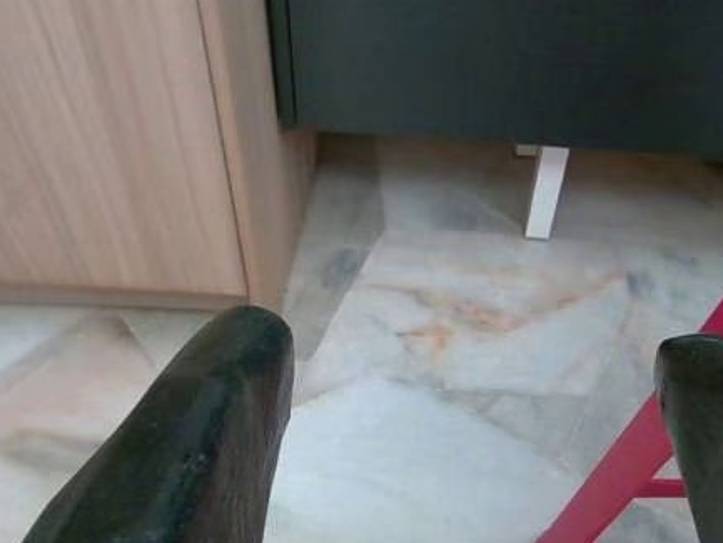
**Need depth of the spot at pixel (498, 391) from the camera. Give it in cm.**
Approx. 80.9 centimetres

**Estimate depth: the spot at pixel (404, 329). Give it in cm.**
Approx. 88.7 centimetres

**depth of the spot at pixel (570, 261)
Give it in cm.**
Approx. 98.9 centimetres

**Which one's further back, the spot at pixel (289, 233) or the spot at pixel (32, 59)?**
The spot at pixel (289, 233)

